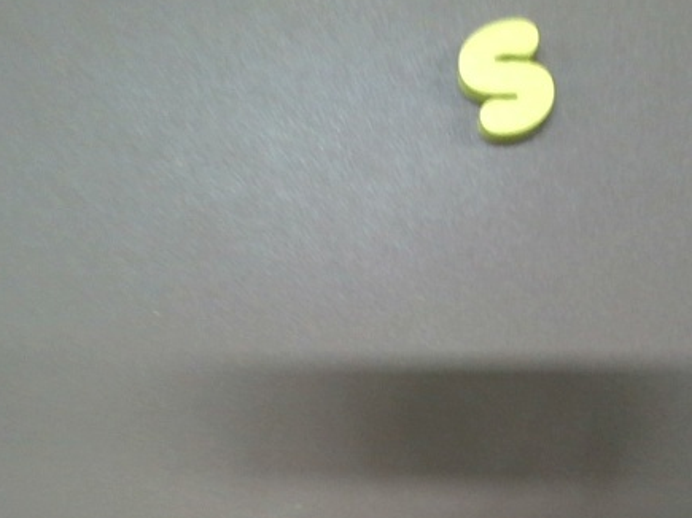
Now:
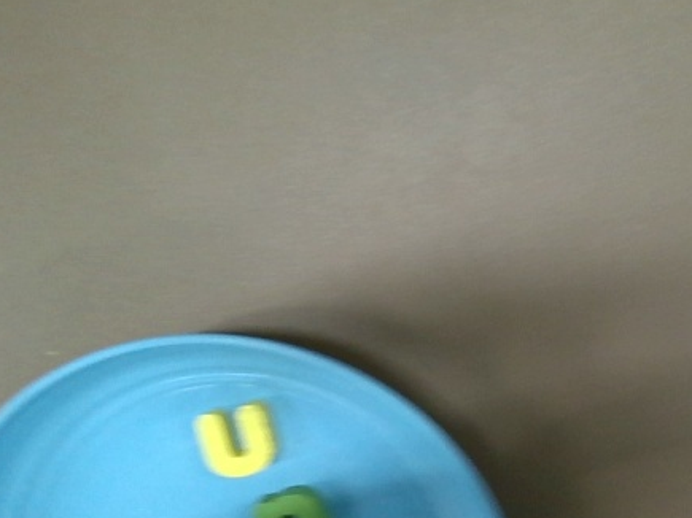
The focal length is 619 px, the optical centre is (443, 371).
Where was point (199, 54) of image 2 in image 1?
out of view
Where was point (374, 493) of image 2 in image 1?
out of view
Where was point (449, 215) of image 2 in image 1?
out of view
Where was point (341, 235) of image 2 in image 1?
out of view
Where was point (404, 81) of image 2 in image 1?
out of view
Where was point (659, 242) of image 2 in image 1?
out of view
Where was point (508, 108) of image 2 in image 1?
out of view
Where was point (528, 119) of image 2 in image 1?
out of view
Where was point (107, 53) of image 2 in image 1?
out of view
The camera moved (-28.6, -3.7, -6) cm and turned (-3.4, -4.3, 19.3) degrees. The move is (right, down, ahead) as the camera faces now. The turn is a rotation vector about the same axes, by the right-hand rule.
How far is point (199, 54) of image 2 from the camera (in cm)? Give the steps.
In image 1: out of view, so can't triangulate
Depth ≈ 19.3 cm
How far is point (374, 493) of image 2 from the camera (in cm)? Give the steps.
In image 1: out of view, so can't triangulate
Depth ≈ 21.6 cm
